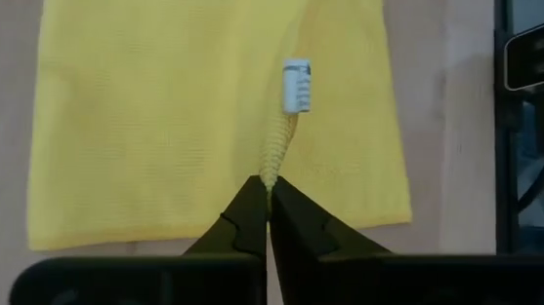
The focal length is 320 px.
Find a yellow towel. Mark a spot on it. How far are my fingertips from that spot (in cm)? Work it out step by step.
Where the fingertips would meet: pixel (267, 192), depth ≈ 11.0 cm
Yellow towel: pixel (171, 35), depth ≈ 17.6 cm
Ahead = object depth - fingertip depth = 17.6 - 11.0 = 6.6 cm
Right of the fingertips ≈ -4.7 cm
Down from the fingertips ≈ -7.6 cm
Distance = √(ahead² + right² + down²) = √(6.6² + (-4.7)² + (-7.6)²) = 11.1 cm
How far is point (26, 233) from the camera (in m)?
0.148
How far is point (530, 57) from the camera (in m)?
0.211
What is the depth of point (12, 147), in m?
0.153
